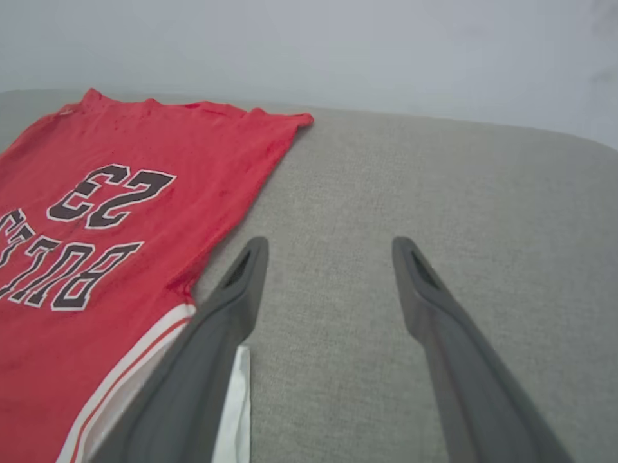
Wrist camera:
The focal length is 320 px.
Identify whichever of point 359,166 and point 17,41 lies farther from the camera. point 17,41
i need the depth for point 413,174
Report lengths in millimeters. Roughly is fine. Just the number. 310
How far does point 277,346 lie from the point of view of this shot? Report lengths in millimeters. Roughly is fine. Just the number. 208
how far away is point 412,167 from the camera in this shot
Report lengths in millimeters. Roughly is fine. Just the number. 320
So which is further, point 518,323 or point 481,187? point 481,187
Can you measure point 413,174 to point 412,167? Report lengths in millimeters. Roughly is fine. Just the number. 13
